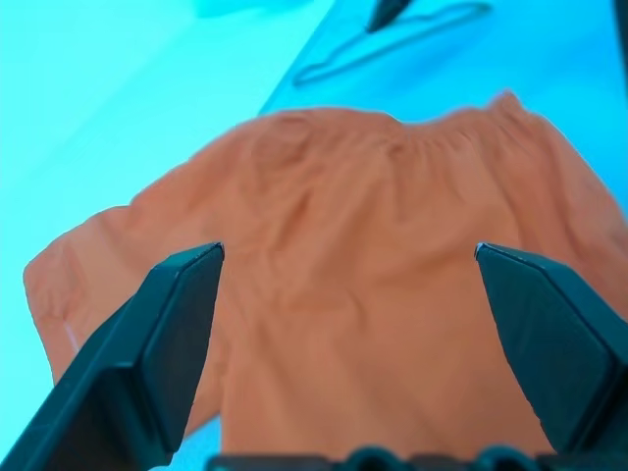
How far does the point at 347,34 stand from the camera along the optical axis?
1.849 feet

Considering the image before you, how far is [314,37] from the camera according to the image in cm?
59.4

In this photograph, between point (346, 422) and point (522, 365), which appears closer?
point (522, 365)

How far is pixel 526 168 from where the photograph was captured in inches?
10.48

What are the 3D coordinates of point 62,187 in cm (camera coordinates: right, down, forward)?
(-35.8, -6.9, 54.7)

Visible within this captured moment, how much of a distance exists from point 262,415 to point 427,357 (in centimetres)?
9.9

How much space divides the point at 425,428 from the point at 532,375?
0.13 meters

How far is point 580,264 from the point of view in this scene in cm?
21.4

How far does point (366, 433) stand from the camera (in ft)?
0.65

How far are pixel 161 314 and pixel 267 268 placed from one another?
0.768 ft

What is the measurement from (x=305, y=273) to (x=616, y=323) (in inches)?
8.90

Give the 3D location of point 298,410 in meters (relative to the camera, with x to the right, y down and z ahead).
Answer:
(-0.008, 0.098, 0.216)

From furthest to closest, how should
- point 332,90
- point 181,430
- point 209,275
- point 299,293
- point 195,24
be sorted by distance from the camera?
1. point 195,24
2. point 332,90
3. point 299,293
4. point 209,275
5. point 181,430

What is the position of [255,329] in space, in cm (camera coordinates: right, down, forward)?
(-3.9, 6.4, 26.5)

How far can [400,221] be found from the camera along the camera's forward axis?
27.9 cm

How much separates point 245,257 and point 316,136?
150 mm

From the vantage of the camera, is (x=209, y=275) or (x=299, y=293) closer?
(x=209, y=275)

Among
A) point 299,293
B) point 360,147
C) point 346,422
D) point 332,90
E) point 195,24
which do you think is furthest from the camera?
point 195,24

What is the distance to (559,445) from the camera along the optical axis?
0.233 ft

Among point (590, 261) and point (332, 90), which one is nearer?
point (590, 261)

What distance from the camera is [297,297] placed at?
0.27m

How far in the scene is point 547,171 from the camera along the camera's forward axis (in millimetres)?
257

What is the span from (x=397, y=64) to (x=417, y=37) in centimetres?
6.1
